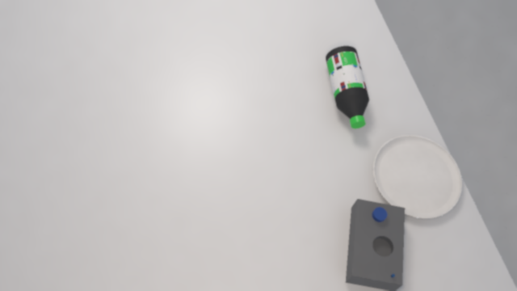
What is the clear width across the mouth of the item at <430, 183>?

0.176 m

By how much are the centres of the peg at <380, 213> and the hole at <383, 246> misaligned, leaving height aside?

0.058 m

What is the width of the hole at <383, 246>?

0.039 m

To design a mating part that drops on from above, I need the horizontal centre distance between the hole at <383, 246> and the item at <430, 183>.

0.188 m

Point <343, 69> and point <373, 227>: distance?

0.333 m

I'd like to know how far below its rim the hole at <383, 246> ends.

0.015 m

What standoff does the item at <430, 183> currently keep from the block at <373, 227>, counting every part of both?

0.006 m

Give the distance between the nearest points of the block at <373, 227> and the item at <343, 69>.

0.162 m

